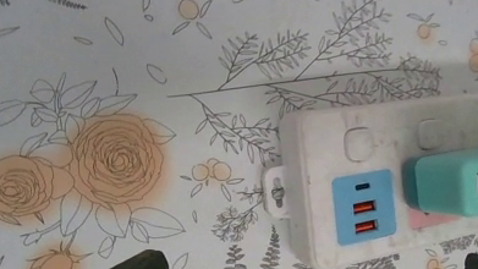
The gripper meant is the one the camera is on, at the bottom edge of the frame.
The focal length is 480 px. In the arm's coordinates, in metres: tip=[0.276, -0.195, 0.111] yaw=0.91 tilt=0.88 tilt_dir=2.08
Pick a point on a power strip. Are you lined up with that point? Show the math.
Power strip: pixel (329, 144)
Where the gripper would land, going straight down: (229, 223)
Gap right in the image ≈ 0.040 m
Gap up in the image ≈ 0.038 m
Image right, in the arm's axes = (cos(yaw), sin(yaw)) = (cos(0.91), sin(0.91)) = (0.614, 0.790)
Image up, in the arm's axes = (-sin(yaw), cos(yaw)) = (-0.790, 0.614)
Move = gap right × image right + gap up × image up = 0.040 × (0.614, 0.790) + 0.038 × (-0.790, 0.614) = (-0.005, 0.055) m
Target = tip + move = (0.276, -0.195) + (-0.005, 0.055) = (0.271, -0.140) m
Distance to move = √((-0.005)² + 0.055²) = 0.055 m
Lined up (within 0.02 m)? 0.055 ≥ 0.02, so no
